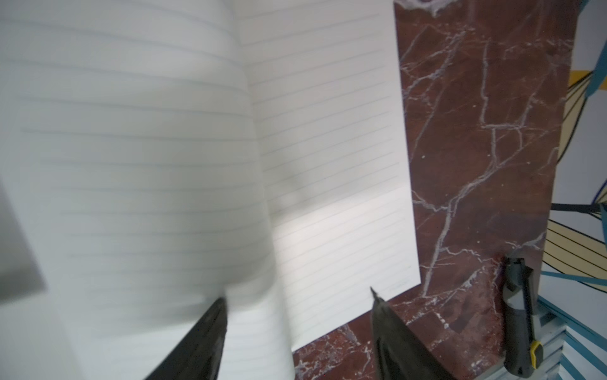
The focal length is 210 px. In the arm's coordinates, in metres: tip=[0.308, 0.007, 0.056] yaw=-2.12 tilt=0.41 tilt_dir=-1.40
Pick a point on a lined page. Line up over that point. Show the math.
Lined page: at (321, 60)
Where the gripper would land: (278, 258)
Error right in the image ~ 0.023 m
Error up in the image ~ 0.108 m
Image right, in the arm's axes = (cos(yaw), sin(yaw)) = (cos(-2.12), sin(-2.12)) = (-0.522, -0.853)
Image up, in the arm's axes = (-sin(yaw), cos(yaw)) = (0.853, -0.522)
Move = error right * image right + error up * image up = 0.023 * (-0.522, -0.853) + 0.108 * (0.853, -0.522) = (0.080, -0.076) m
Target = tip + move = (0.308, 0.007) + (0.080, -0.076) = (0.388, -0.069) m
Distance to move = sqrt(0.080**2 + (-0.076)**2) = 0.110 m
Lined up already (within 0.02 m)? 0.110 >= 0.02, so no
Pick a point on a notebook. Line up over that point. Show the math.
Notebook: at (287, 220)
Where the gripper would land: (278, 258)
Error right in the image ~ 0.006 m
Error up in the image ~ 0.023 m
Image right, in the arm's axes = (cos(yaw), sin(yaw)) = (cos(-2.12), sin(-2.12)) = (-0.522, -0.853)
Image up, in the arm's axes = (-sin(yaw), cos(yaw)) = (0.853, -0.522)
Move = error right * image right + error up * image up = 0.006 * (-0.522, -0.853) + 0.023 * (0.853, -0.522) = (0.016, -0.017) m
Target = tip + move = (0.308, 0.007) + (0.016, -0.017) = (0.324, -0.010) m
Distance to move = sqrt(0.016**2 + (-0.017)**2) = 0.023 m
Lined up already (within 0.02 m)? 0.023 >= 0.02, so no
